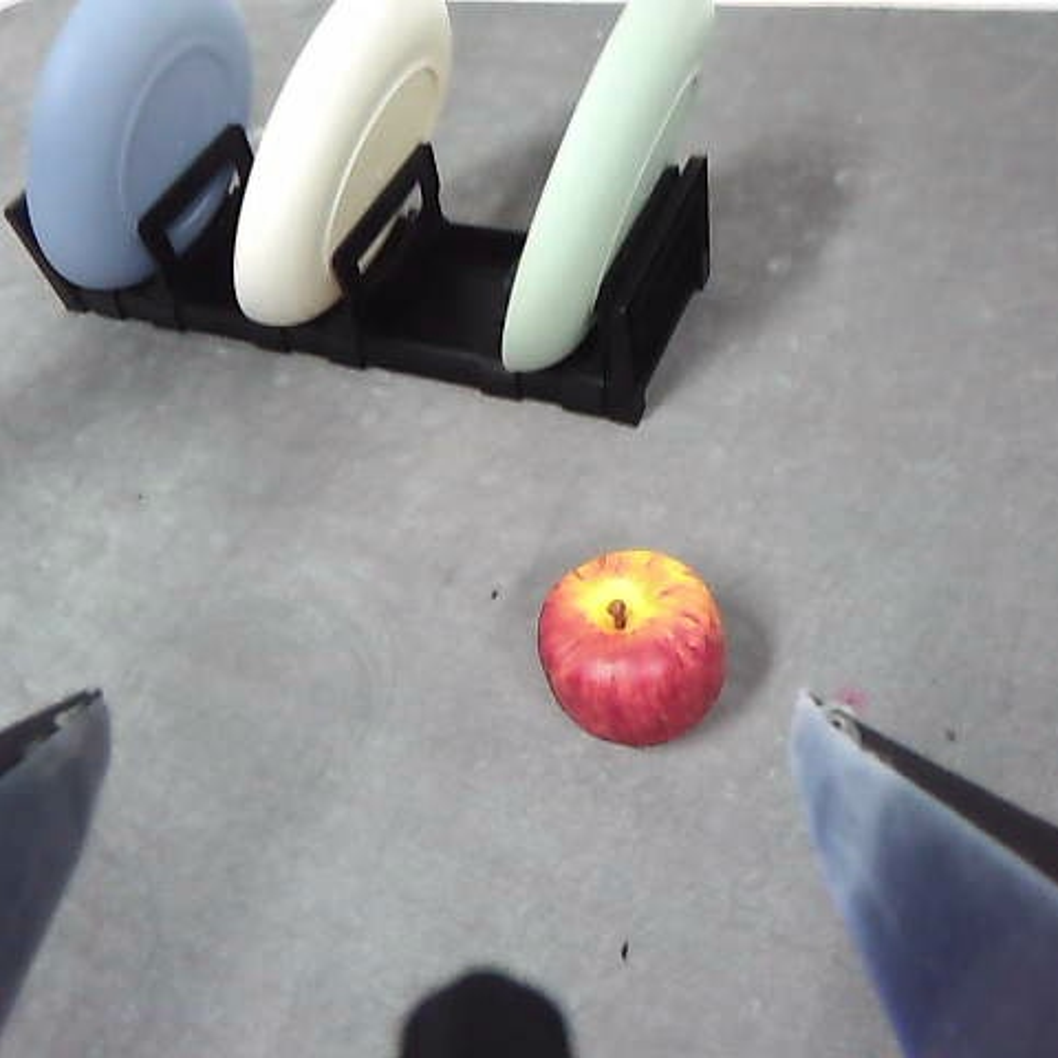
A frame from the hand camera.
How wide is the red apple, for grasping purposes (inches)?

2.7 in.

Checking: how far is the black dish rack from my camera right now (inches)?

23.2 in.

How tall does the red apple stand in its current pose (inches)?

2.5 in.

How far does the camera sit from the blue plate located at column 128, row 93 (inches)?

19.9 in.

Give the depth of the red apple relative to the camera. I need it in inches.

14.1 in.

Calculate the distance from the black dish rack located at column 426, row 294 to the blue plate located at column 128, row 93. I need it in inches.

7.4 in.

